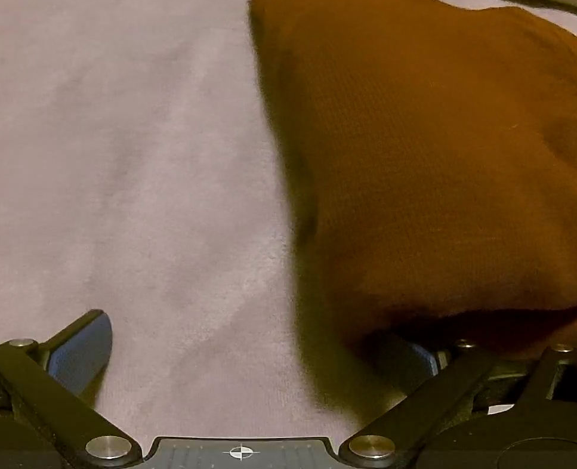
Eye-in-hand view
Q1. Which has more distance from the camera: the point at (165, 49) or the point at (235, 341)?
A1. the point at (165, 49)

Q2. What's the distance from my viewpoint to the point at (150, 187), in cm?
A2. 20 centimeters

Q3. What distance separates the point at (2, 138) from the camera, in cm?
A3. 20 centimeters

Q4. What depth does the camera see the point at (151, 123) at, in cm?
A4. 22 centimeters

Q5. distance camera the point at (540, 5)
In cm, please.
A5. 35 centimeters

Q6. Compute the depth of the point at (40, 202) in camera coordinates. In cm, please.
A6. 19 centimeters

